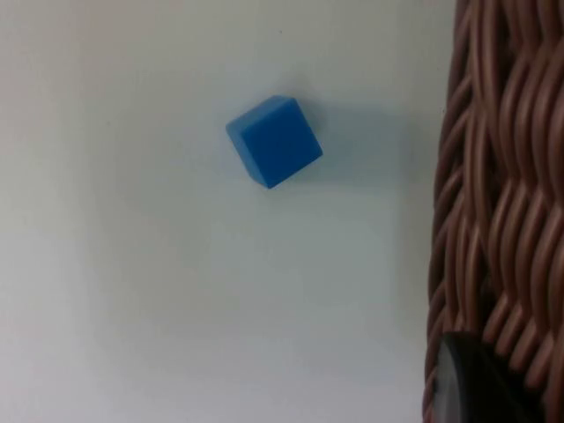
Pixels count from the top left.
### For this image, determine the depth of pixel <62, 398>. In cm, please.
Approx. 25.9 centimeters

### How far is pixel <212, 401> to the small blue cube @ <274, 140> (cm)?
Approx. 14.1 centimeters

### For the log: distance between pixel <316, 307> and pixel <311, 361> (cm)?
Approx. 3.1 centimeters

### Pixel <410, 362> is how far from pixel <91, 234> (cm)?
Approx. 19.2 centimeters

